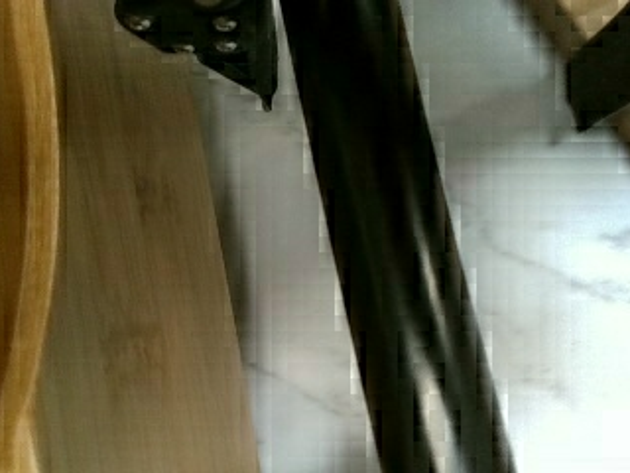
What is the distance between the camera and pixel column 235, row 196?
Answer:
20.3 cm
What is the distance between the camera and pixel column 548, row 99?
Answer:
18.8 cm
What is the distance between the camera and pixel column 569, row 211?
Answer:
18.3 cm
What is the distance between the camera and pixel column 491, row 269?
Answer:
18.6 cm
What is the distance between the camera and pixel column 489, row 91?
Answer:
19.1 cm
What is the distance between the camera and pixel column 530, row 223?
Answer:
18.5 cm
